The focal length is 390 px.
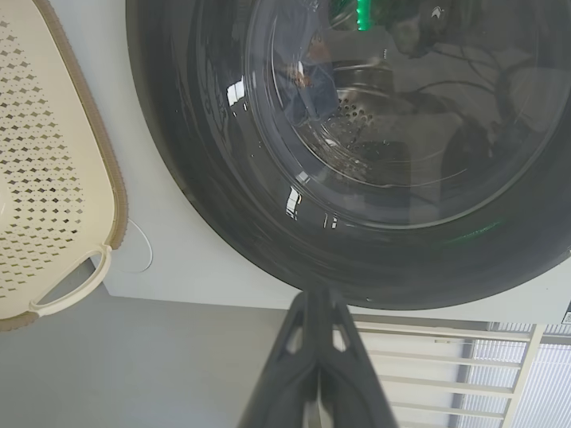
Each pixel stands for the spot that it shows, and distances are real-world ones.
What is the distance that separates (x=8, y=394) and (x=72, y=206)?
231 millimetres

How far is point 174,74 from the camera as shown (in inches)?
13.79

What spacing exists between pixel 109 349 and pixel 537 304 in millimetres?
611

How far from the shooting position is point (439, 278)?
38.0cm

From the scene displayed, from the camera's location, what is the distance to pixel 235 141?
1.246 feet

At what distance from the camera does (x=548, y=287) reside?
0.390 meters

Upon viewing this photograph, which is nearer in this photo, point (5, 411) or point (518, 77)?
point (518, 77)

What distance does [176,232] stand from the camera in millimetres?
497

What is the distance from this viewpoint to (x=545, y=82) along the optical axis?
31.0 cm

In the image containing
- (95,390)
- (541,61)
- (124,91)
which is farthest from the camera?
(95,390)

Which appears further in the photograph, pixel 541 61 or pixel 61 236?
pixel 61 236

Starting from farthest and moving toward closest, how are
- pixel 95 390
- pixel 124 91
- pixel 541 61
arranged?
pixel 95 390 > pixel 124 91 > pixel 541 61

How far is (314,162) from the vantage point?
0.419 metres

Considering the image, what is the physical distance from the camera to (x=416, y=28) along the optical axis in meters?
0.339

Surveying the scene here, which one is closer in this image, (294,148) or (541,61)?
(541,61)

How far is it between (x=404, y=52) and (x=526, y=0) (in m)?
0.105

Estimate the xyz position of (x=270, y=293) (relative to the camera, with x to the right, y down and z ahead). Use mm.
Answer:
(-19, 106, 512)

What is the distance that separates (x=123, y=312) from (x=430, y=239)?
1.694ft

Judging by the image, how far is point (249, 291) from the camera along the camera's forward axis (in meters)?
0.519

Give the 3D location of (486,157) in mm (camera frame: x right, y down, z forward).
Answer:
(195, -55, 356)

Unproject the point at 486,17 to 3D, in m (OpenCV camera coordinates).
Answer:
(0.170, -0.168, 0.313)

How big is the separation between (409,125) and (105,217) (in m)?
0.349

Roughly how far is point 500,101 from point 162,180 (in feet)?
1.189
